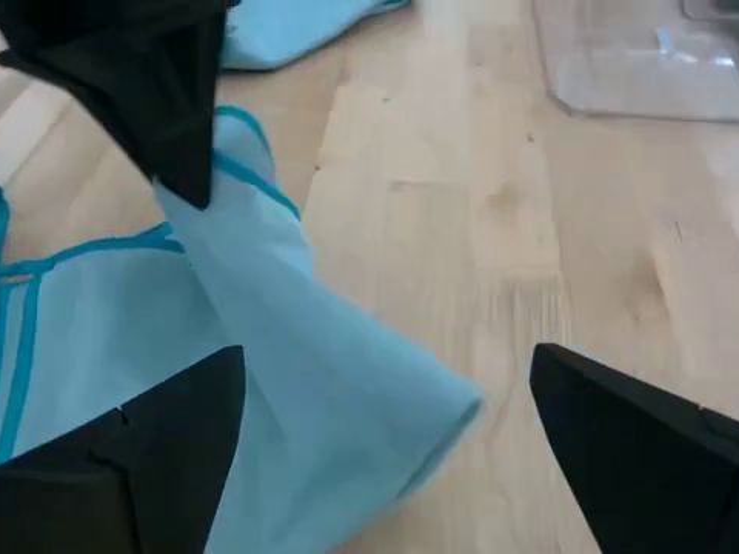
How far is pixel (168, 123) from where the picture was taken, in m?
0.167 m.
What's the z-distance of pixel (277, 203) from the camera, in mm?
199 mm.
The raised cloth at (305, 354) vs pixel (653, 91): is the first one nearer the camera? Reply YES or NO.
YES.
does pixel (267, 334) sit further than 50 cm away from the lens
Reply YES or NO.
NO.
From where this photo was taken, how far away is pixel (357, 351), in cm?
17.0 cm.
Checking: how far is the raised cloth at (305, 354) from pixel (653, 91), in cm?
32.7 cm.
